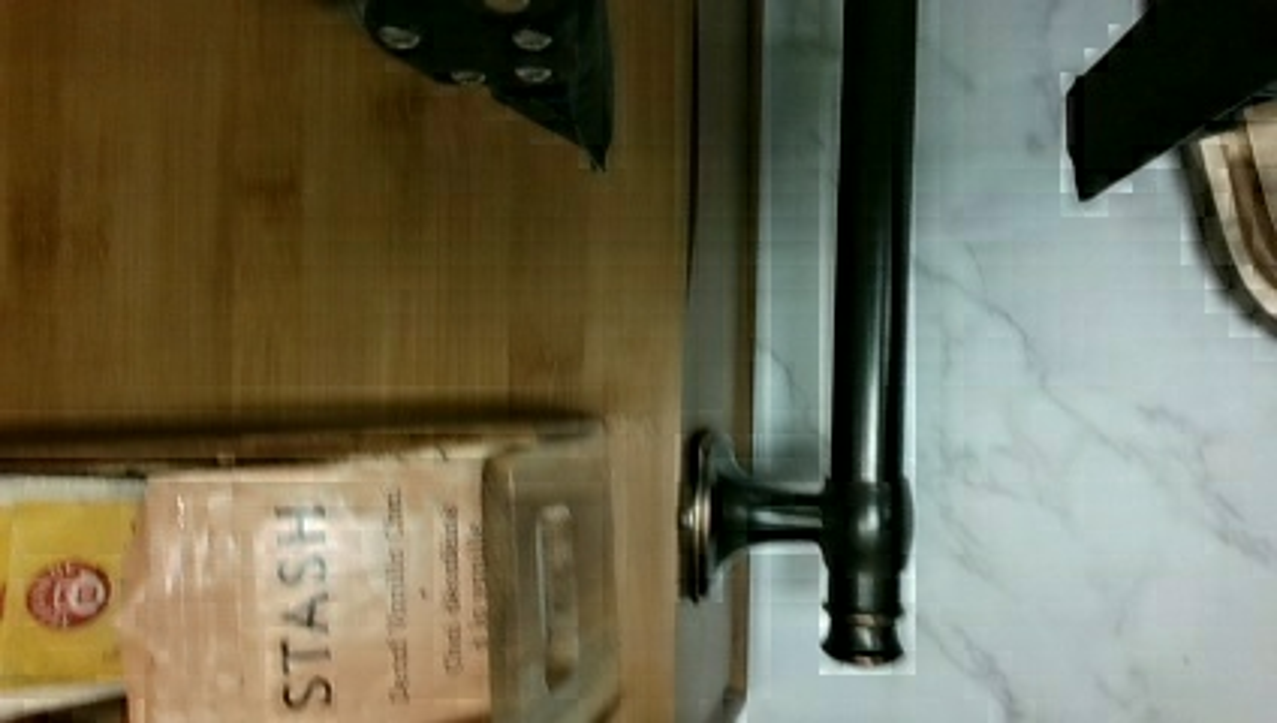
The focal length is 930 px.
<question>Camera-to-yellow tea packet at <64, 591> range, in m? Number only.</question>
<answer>0.232</answer>
